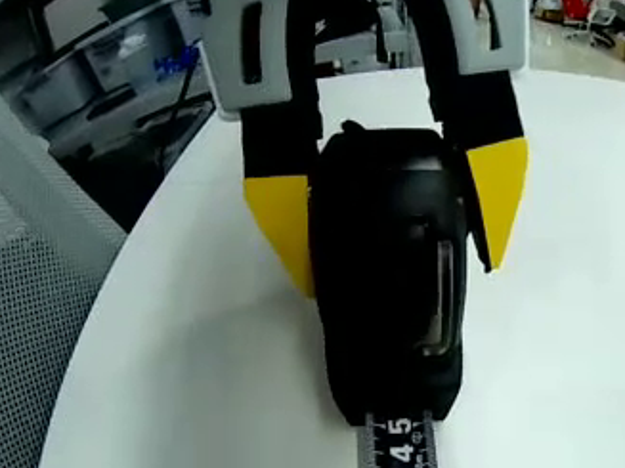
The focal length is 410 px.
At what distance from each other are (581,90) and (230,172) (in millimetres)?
390

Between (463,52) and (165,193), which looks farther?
(165,193)

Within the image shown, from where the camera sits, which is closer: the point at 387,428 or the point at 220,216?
the point at 387,428

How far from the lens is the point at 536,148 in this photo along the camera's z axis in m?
0.275

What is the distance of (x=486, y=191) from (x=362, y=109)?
0.915ft

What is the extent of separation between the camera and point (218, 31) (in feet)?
0.378

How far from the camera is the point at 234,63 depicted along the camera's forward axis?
119 mm

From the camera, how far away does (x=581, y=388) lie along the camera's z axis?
4.86 inches

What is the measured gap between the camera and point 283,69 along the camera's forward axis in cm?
11.7

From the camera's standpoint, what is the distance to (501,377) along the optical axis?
13.8cm

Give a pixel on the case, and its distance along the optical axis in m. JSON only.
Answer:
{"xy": [392, 264], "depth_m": 0.106}

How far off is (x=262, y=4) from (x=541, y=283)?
0.553 feet

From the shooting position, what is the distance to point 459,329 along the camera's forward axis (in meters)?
0.116

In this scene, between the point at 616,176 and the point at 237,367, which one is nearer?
the point at 237,367

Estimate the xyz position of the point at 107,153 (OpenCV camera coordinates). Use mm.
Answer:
(-893, -391, 1580)

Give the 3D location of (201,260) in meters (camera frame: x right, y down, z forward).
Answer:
(-0.068, 0.013, 0.240)

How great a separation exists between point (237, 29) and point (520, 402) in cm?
16.4

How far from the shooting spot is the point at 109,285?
249 millimetres
